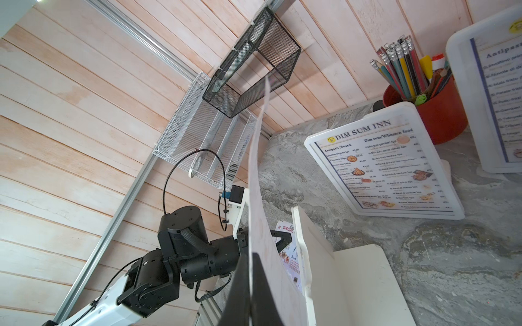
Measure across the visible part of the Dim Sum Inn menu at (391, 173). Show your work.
Physical size ≈ 17.8 cm
Edges: (344, 197), (436, 152)
Size in pixels = sqrt((436 - 344)^2 + (197 - 152)^2) = 102 px
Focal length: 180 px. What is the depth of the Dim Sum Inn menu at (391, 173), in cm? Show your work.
Distance from the camera = focal length * physical size / size in pixels = 180 * 17.8 / 102 = 31.4 cm
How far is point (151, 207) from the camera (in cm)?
70.0
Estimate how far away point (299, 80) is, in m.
0.63
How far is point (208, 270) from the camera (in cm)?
31.2
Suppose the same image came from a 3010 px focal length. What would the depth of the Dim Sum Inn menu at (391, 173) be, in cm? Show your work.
Distance from the camera = focal length * physical size / size in pixels = 3010 * 17.8 / 102 = 525.3 cm
